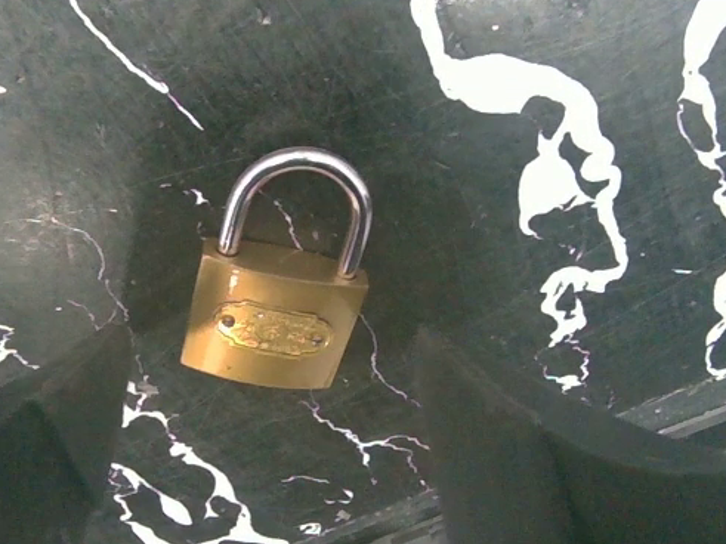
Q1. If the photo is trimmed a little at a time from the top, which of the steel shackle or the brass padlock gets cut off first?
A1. The steel shackle

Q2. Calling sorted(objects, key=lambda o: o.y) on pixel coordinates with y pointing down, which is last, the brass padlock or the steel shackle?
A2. The brass padlock

